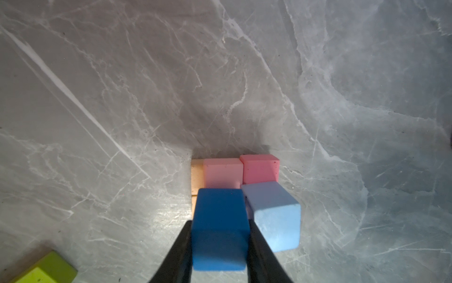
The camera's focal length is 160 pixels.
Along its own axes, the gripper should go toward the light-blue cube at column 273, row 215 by 3.3 centimetres right and 0.7 centimetres up.
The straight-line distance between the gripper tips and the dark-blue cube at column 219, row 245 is 1.4 centimetres.
